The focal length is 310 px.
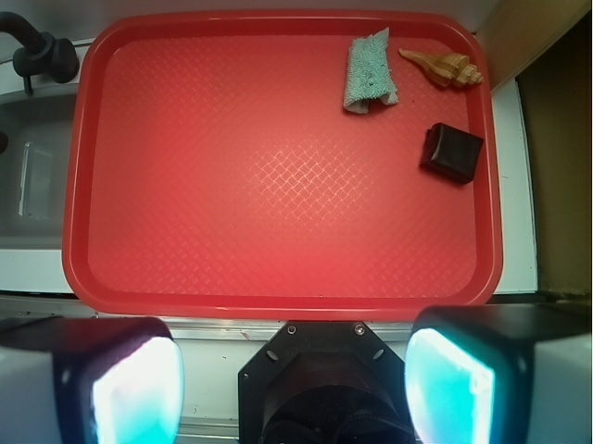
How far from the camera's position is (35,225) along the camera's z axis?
12.37 inches

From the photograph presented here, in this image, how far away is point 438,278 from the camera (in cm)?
29.1

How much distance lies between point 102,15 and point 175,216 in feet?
0.769

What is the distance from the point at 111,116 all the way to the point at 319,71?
8.71 inches

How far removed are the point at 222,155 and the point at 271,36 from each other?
0.141 metres

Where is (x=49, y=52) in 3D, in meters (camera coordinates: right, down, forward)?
(-0.240, -0.180, 0.288)

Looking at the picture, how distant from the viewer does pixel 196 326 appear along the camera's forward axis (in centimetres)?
29.5

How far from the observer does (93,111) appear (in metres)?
0.308

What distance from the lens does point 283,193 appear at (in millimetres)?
300

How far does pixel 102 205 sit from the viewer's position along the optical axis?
30.2 cm

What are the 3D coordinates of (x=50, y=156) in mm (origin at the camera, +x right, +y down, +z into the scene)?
(-254, -77, 319)

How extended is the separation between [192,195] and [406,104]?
0.776ft

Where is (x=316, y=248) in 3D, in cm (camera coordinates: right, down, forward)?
(3.3, 2.1, 29.4)

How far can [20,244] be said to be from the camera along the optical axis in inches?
12.31

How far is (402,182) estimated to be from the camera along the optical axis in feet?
0.985

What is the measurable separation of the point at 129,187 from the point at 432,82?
0.330m

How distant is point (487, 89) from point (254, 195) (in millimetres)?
259

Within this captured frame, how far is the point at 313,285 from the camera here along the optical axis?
0.954 ft
